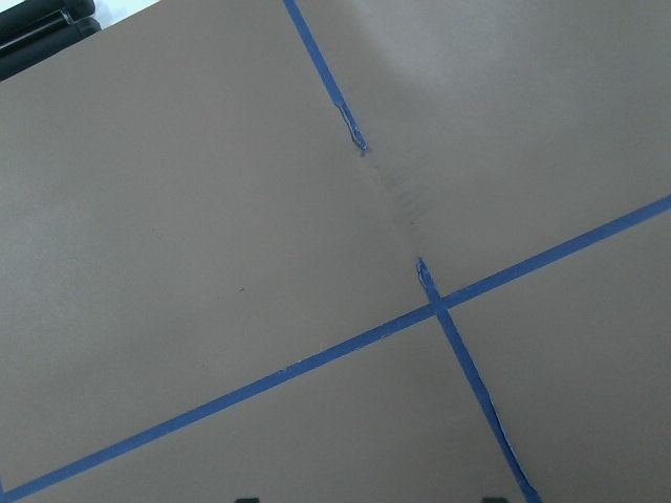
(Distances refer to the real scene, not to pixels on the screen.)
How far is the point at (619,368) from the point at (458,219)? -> about 159 mm
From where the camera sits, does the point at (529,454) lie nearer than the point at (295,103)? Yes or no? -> yes
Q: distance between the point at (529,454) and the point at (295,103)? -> about 345 mm
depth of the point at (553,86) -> about 408 mm
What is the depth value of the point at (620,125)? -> about 391 mm
